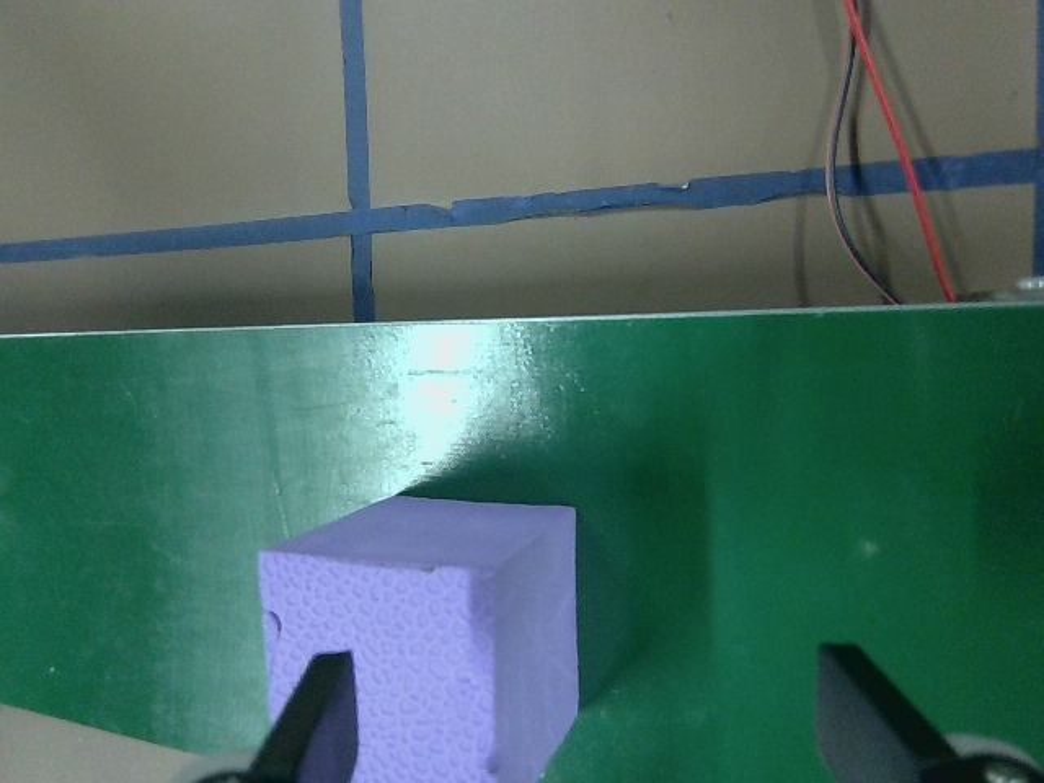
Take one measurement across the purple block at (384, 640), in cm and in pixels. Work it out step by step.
Real span: about 8.1 cm
Edges: (266, 640), (575, 640)
Span in the image = 575 - 266 = 309 px
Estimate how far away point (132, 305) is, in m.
0.358
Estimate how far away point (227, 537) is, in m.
0.258
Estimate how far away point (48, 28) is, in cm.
36.2
